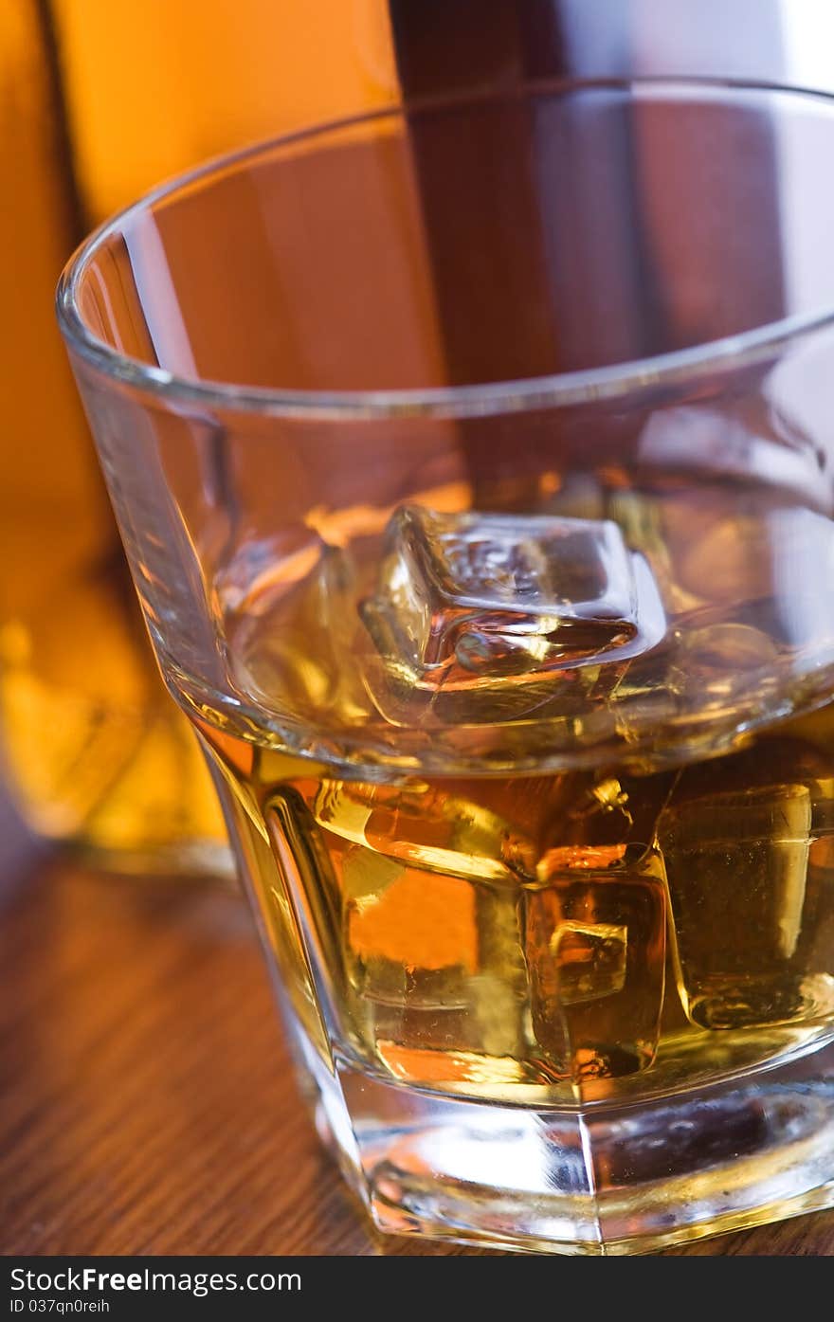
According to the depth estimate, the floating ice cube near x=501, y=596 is twenty-five centimetres from the camera.
